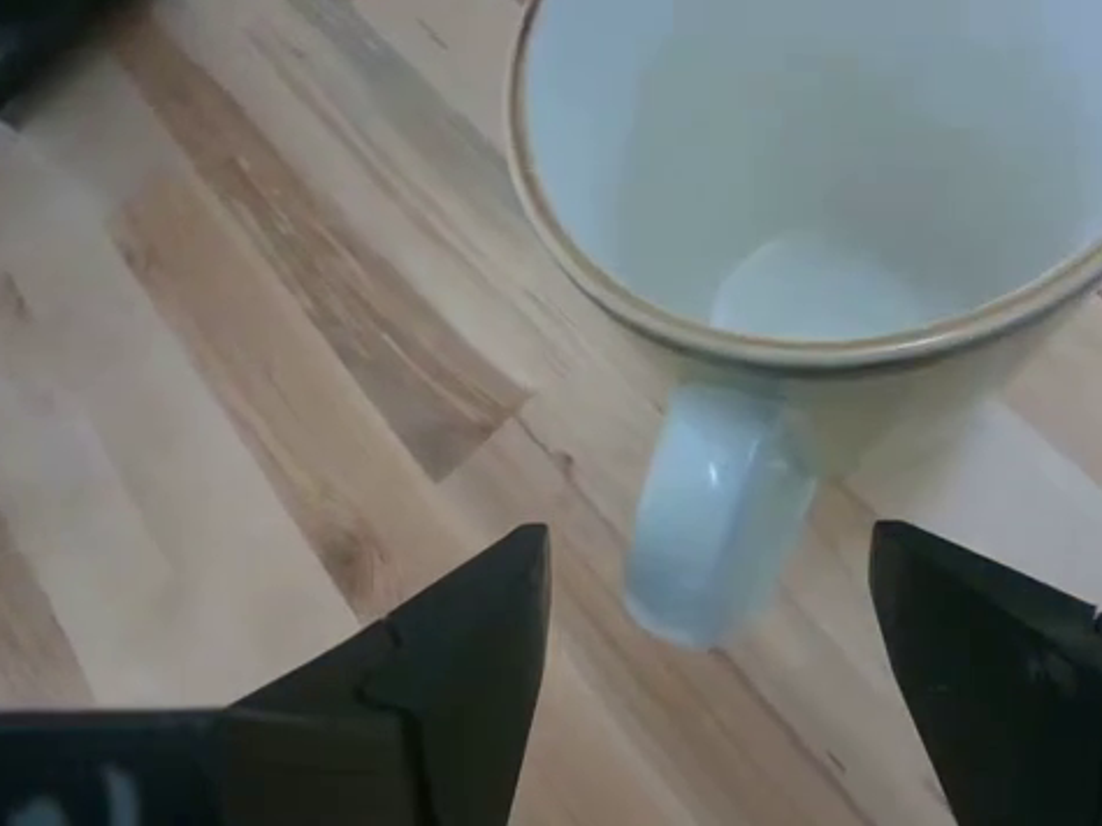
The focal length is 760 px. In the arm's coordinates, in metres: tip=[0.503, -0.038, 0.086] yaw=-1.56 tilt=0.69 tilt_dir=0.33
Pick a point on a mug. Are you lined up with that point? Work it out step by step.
Mug: at (845, 319)
Where the gripper would land, going straight down: (710, 546)
Gap right in the picture ≈ 0.025 m
Gap up in the picture ≈ 0.072 m
Picture right, in the arm's axes = (cos(yaw), sin(yaw)) = (cos(-1.56), sin(-1.56)) = (0.011, -1.000)
Picture up, in the arm's axes = (-sin(yaw), cos(yaw)) = (1.000, 0.011)
Move = gap right · picture right + gap up · picture up = 0.025 · (0.011, -1.000) + 0.072 · (1.000, 0.011) = (0.072, -0.024) m
Goal = tip + move = (0.503, -0.038) + (0.072, -0.024) = (0.575, -0.062) m
Distance to move = √(0.072² + (-0.024)²) = 0.076 m
Lined up (within 0.02 m)? 0.076 ≥ 0.02, so no
